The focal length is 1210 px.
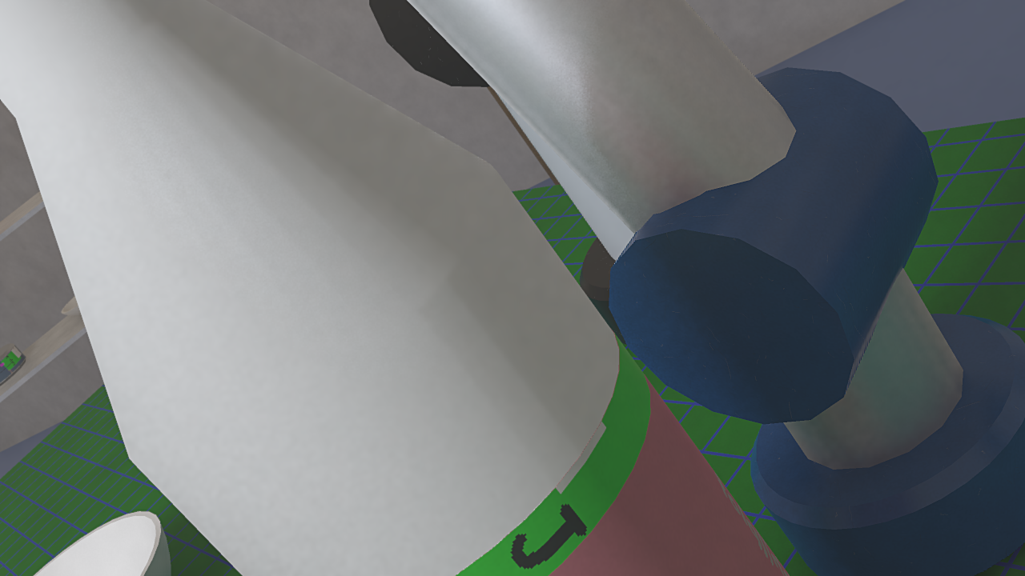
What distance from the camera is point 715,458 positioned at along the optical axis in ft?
1.42

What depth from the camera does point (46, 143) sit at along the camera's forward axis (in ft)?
0.57

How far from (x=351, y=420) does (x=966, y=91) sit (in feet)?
6.67

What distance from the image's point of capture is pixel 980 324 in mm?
345

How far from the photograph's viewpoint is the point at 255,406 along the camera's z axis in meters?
0.17

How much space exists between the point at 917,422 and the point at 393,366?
196 millimetres

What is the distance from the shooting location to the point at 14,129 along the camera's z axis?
322.9 centimetres

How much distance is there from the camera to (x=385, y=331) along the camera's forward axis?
167 millimetres

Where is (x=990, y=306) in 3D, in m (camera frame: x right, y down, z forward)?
(0.161, 0.006, 0.407)

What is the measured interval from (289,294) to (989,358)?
0.23 m

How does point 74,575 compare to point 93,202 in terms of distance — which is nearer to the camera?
point 93,202

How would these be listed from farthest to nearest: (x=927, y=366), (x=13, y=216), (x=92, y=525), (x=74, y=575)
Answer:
(x=13, y=216) > (x=92, y=525) > (x=74, y=575) > (x=927, y=366)

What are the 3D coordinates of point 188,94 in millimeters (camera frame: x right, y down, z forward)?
(-45, -27, 169)

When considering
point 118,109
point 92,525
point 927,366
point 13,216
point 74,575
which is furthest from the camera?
point 13,216

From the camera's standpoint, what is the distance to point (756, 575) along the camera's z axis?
0.697ft

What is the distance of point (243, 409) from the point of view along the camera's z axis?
16.8 centimetres

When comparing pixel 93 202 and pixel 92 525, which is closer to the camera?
pixel 93 202

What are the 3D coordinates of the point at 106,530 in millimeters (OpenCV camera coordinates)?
(-212, 127, 629)

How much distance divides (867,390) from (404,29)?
24.1cm

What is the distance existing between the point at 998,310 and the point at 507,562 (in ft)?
0.91

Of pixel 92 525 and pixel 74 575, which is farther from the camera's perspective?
pixel 92 525

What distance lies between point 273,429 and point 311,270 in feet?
0.07

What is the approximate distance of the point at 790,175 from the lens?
0.29m
